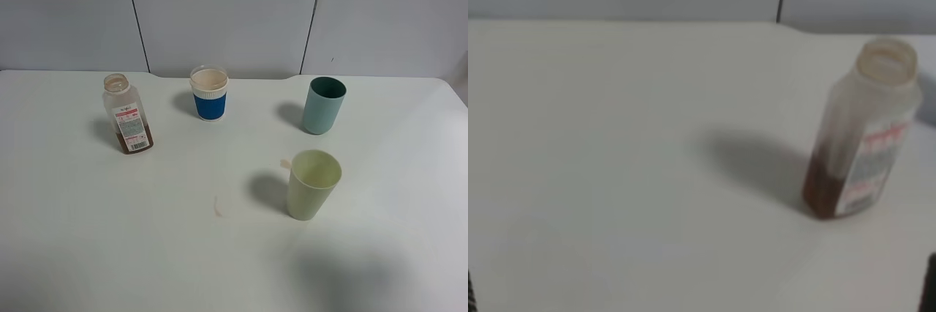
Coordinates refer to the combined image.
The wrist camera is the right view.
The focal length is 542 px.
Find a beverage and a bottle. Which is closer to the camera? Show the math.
Beverage: pixel (822, 186), depth: about 41.4 cm
Bottle: pixel (863, 132), depth: about 36.1 cm
Compare the depths: 36.1 < 41.4
Answer: bottle
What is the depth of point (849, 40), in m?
0.600
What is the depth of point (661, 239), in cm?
43.0
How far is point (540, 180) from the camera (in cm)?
47.3
